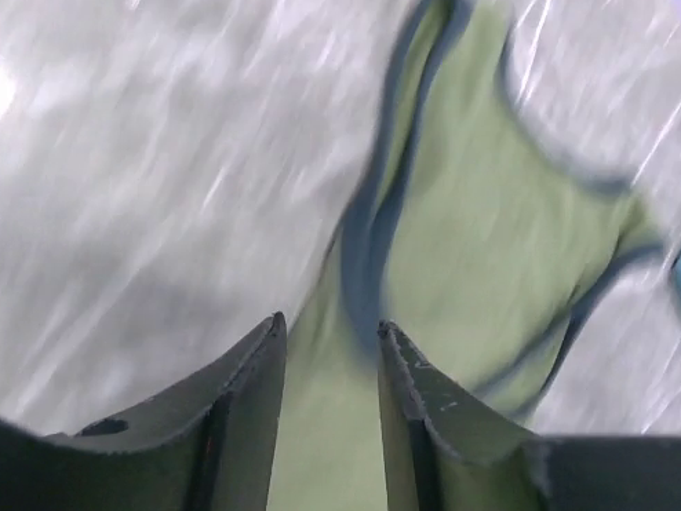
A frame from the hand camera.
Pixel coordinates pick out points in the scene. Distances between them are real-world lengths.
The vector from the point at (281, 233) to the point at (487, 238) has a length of 16.2 centimeters.
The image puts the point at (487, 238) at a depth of 38.2 centimeters.
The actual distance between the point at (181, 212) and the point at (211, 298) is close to 4.7 centimeters.
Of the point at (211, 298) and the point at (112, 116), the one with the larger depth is the point at (211, 298).
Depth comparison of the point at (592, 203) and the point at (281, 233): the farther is the point at (592, 203).
